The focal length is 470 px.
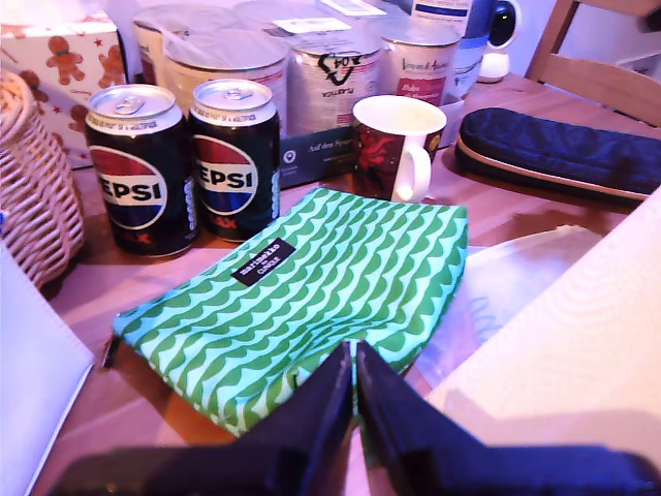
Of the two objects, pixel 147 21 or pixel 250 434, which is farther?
pixel 147 21

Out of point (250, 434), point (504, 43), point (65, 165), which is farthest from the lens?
point (504, 43)

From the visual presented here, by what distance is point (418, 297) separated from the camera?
0.282m

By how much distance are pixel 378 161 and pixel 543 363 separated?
0.254m

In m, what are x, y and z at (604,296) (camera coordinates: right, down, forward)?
(0.101, 0.016, 0.178)

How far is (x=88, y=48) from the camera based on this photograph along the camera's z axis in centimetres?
39.1

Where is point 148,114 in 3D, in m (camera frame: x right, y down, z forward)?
(-0.119, -0.088, 0.295)

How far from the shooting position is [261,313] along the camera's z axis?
0.981ft

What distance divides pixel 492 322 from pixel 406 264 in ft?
0.257

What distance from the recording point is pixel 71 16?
1.319 feet

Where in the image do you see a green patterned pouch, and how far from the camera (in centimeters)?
(309, 299), 31.2 centimeters

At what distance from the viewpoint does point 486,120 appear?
0.496m

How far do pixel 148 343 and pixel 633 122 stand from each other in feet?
2.252

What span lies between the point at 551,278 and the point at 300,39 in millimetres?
299

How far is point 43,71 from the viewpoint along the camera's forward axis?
38.5 cm

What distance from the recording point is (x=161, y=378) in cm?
25.4

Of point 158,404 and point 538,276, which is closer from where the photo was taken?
point 158,404

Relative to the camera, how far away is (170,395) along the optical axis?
0.269m
